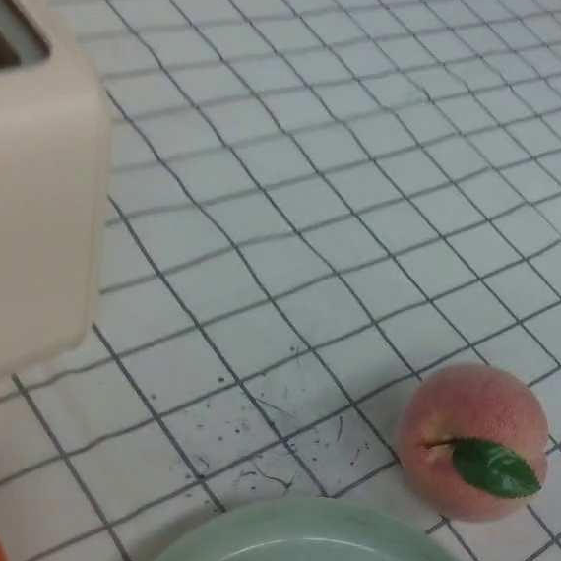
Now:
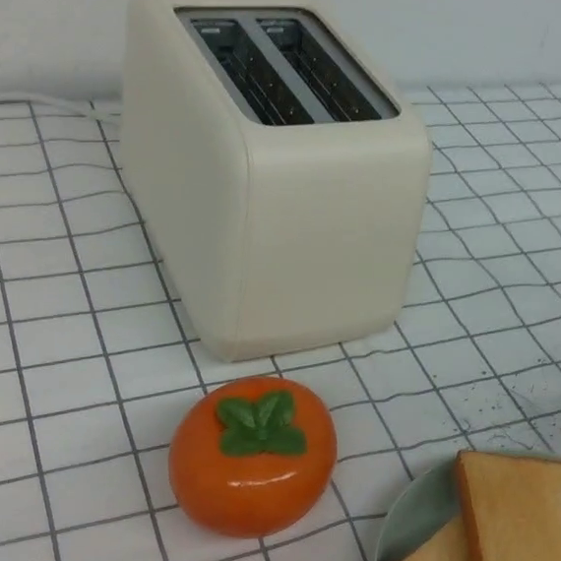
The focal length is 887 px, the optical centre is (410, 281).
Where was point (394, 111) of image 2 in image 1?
[41, 48]
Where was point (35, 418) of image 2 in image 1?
out of view
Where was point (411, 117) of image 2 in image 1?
[67, 59]
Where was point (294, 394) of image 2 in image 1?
out of view
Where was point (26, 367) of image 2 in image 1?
out of view
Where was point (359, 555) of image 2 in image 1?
out of view
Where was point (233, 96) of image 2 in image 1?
out of view
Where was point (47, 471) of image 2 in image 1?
out of view
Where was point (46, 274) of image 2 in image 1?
out of view
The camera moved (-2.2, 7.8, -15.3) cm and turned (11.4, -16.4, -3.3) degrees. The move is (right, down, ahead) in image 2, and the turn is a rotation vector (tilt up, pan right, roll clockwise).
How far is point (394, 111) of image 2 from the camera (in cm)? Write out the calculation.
In image 1: (41, 48)
Lens distortion: small
Corrected for the turn = (41, 48) rotated by (-11.4, 16.4, 3.3) degrees = (329, 228)
Parallax in y = 228 - 111 = 117 px
Pixels from centre = 228 - 281 = -53 px
Depth = (focal length · move down - pixels from centre · move ahead) / parallax = (887 · 7.8 - (-53) · (-15.3)) / 117 = (6918.6 - 810.9) / 117 = 6107.7 / 117 = 52.2 cm
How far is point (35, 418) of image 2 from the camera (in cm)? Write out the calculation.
In image 1: out of view, so can't triangulate
Depth by eye ≈ 49.6 cm
